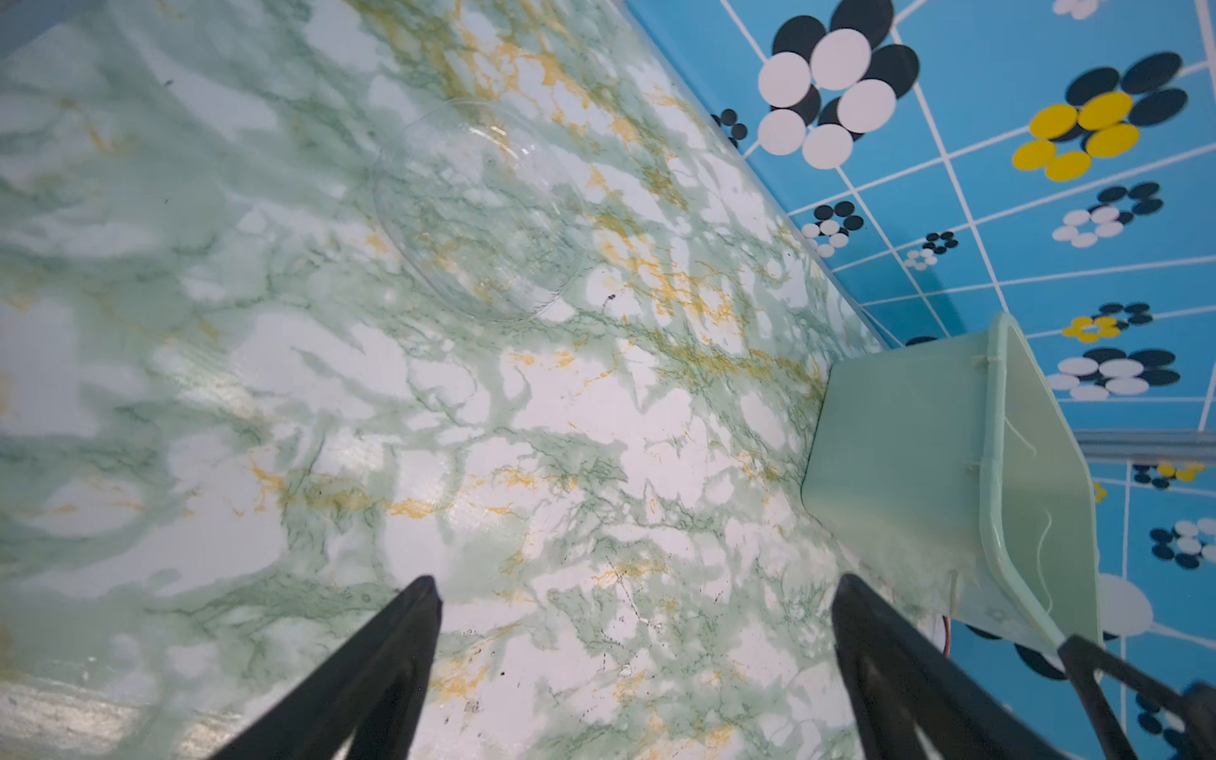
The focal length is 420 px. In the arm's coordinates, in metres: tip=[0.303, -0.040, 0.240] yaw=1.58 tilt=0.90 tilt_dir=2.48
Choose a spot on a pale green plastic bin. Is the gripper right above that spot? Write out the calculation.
Pale green plastic bin: at (947, 481)
Where the gripper would land: (409, 500)
Error right in the picture: about 0.416 m
Error up in the picture: about -0.002 m
Picture right, in the arm's axes = (cos(yaw), sin(yaw)) = (cos(1.58), sin(1.58)) = (-0.009, 1.000)
Picture up, in the arm's axes = (-sin(yaw), cos(yaw)) = (-1.000, -0.009)
Move = error right * picture right + error up * picture up = 0.416 * (-0.009, 1.000) + (-0.002) * (-1.000, -0.009) = (-0.002, 0.416) m
Target = tip + move = (0.303, -0.040) + (-0.002, 0.416) = (0.301, 0.376) m
Length of the move = sqrt((-0.002)^2 + 0.416^2) = 0.416 m
Lined up (within 0.02 m)? 0.416 >= 0.02, so no
